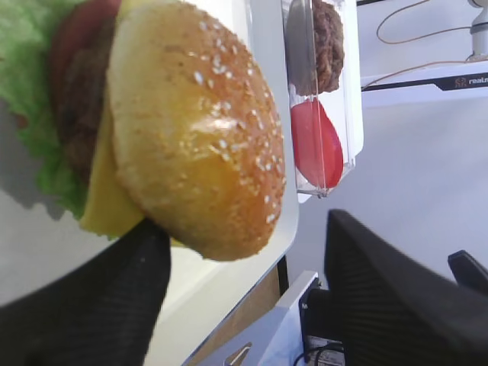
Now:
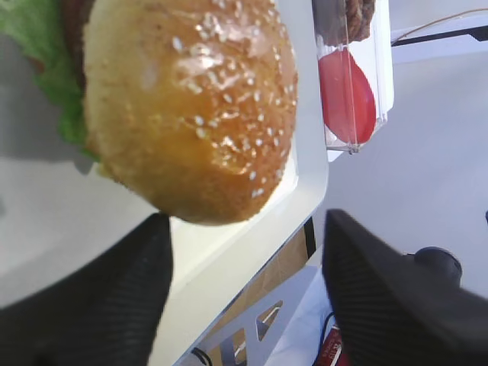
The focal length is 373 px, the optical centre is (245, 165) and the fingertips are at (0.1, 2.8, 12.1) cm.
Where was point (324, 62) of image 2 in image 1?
[296, 111]
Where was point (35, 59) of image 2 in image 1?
[20, 115]
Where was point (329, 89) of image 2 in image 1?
[300, 136]
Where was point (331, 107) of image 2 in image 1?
[302, 153]
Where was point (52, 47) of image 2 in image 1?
[37, 103]
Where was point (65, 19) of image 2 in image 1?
[51, 78]
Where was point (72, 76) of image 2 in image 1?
[53, 129]
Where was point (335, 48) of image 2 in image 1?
[306, 98]
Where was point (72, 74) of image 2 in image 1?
[53, 127]
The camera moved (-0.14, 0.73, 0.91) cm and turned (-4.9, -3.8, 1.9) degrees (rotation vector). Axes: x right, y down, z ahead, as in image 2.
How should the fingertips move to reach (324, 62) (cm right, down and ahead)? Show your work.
Match in image 1: (296, 111)
Lens distortion: small, but the parallax is too slight for a reliable depth
Depth by eye ≈ 30.1 cm
Right of the camera = (x − centre x) × depth / focal length = (324 − 245) × 30.1 / 373 = 6.4 cm
Down from the camera = (y − centre y) × depth / focal length = (62 − 165) × 30.1 / 373 = -8.3 cm
From the fingertips = (right, down, depth) − fingertips = (6.4, -8.3, 30.1) − (0.1, 2.8, 12.1) = (6.3, -11.1, 18.0) cm
Between the fingers? no
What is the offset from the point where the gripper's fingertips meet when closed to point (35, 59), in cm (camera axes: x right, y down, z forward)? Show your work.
Match in image 1: (20, 115)
Lens distortion: small
Without the rotation = (20, 115) rotated by (4.9, 3.8, -1.9) degrees = (48, 92)
Parallax in y = 92 − 59 = 33 px
Pixels from centre = 92 − 165 = -73 px
Depth = (focal length × move down − pixels from centre × move ahead) / parallax = (373 × 0.73 − (-73) × 0.91) / 33 = (272.29 − (-66.43)) / 33 = 338.72 / 33 = 10.3 cm
Right of the camera = (x − centre x) × depth / focal length = (35 − 245) × 10.3 / 373 = -5.8 cm
Down from the camera = (y − centre y) × depth / focal length = (59 − 165) × 10.3 / 373 = -2.9 cm
From the fingertips = (right, down, depth) − fingertips = (-5.8, -2.9, 10.3) − (0.1, 2.8, 12.1) = (-5.9, -5.7, -1.8) cm
Between the fingers? no
